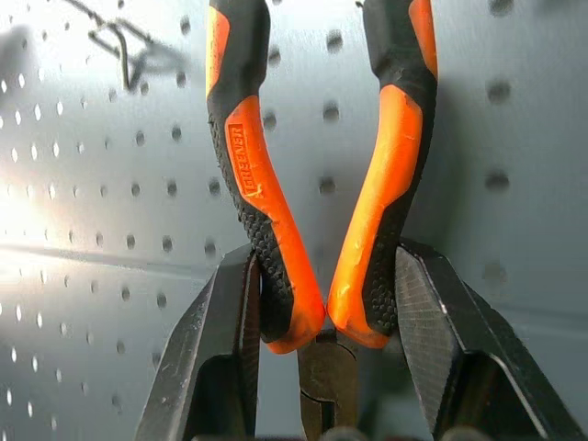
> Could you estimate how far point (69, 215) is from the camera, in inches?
7.6
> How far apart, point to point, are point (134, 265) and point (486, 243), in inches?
5.7
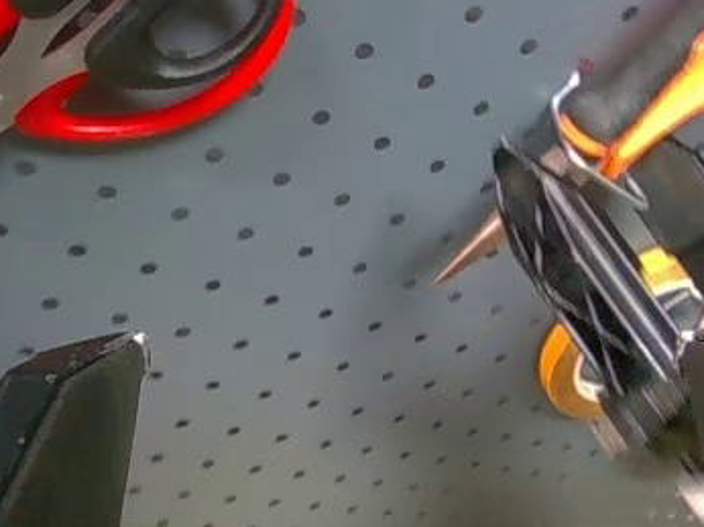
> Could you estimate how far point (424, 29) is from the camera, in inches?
9.7
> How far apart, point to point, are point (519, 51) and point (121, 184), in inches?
5.3
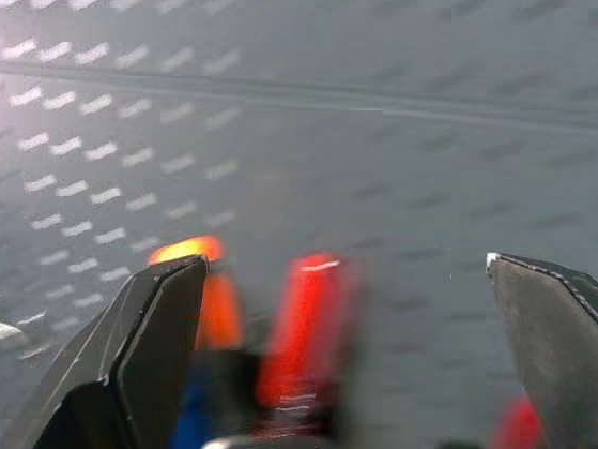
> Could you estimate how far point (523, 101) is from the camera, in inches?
6.2
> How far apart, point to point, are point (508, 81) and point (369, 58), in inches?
2.2
